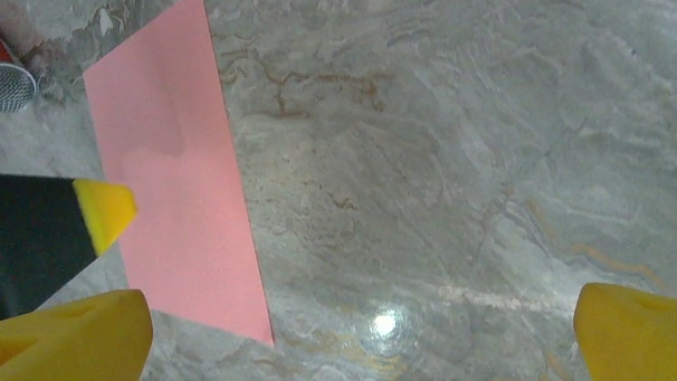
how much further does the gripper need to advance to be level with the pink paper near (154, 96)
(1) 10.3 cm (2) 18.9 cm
2
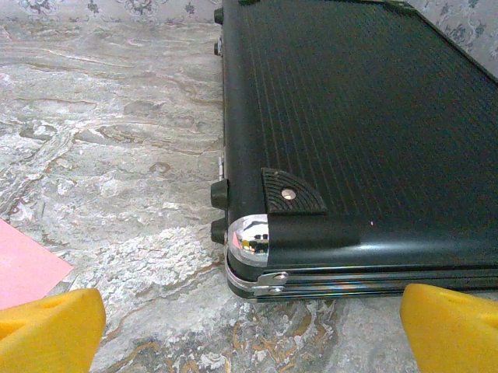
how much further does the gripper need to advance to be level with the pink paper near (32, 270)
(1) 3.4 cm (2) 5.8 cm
2
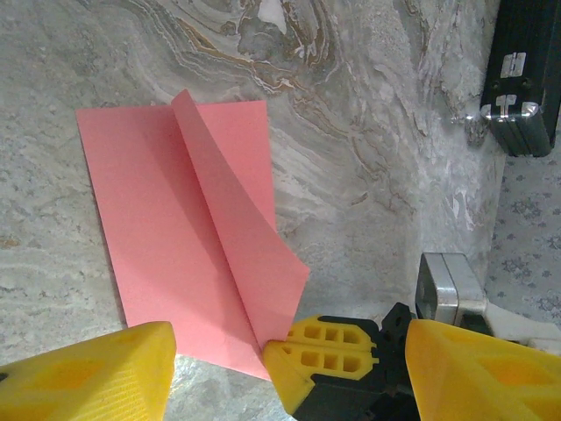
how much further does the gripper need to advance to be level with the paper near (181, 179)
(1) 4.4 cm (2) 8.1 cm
2
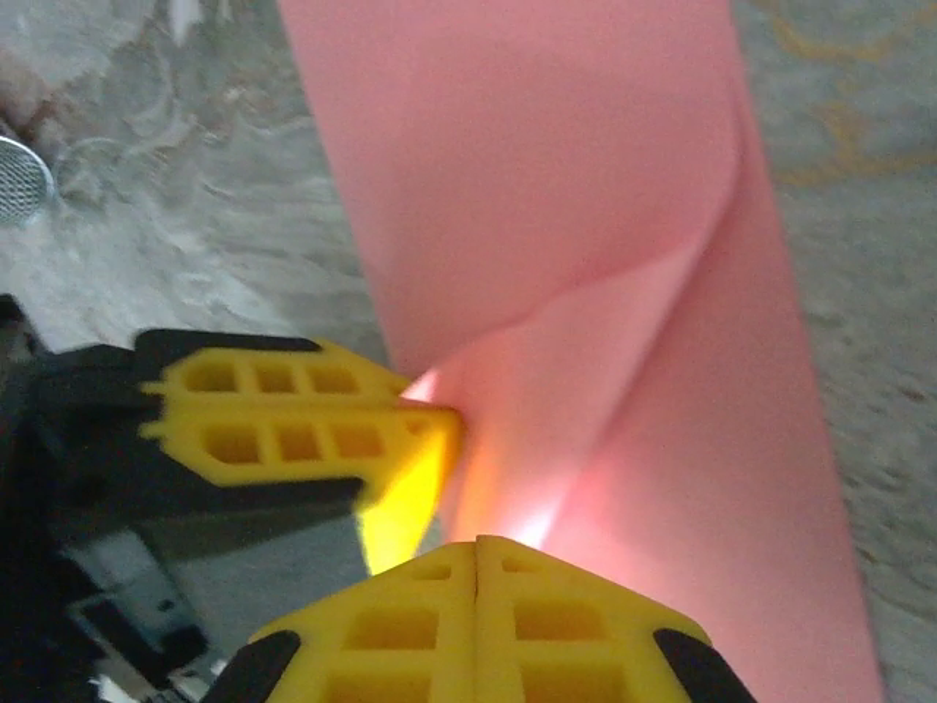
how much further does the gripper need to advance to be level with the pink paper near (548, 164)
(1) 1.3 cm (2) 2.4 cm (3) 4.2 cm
3
